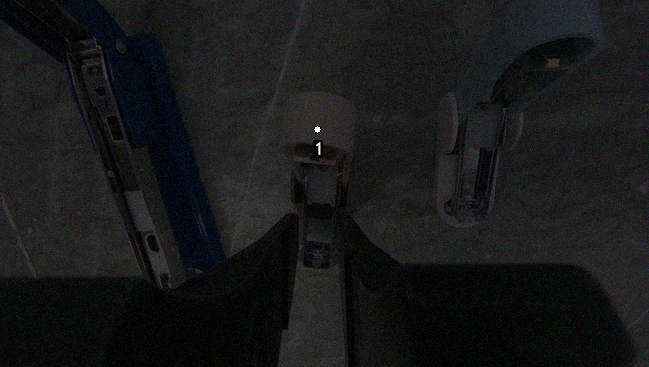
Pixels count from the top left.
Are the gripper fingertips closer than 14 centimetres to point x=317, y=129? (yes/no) Yes.
